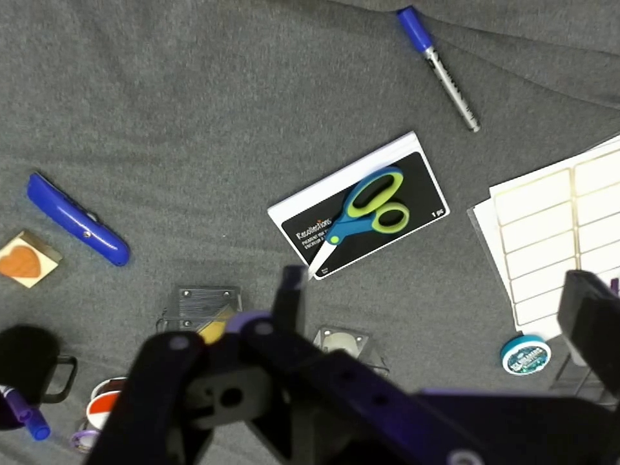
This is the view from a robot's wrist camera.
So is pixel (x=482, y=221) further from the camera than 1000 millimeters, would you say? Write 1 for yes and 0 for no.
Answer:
0
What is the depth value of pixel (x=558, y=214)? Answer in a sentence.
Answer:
The depth is 621 millimeters.
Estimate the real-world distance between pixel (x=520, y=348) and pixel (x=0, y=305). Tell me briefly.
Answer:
Roughly 746 millimeters in a straight line.
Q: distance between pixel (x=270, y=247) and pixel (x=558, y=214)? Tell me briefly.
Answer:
Around 391 millimeters, point to point.
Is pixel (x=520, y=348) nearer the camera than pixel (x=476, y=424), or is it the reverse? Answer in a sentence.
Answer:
Pixel (x=476, y=424) is nearer the lens.
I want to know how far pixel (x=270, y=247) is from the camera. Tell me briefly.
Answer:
626 millimeters or so.
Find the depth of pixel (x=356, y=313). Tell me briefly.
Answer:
696 millimeters or so.
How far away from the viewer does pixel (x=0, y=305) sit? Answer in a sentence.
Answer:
Pixel (x=0, y=305) sits about 651 millimeters away.
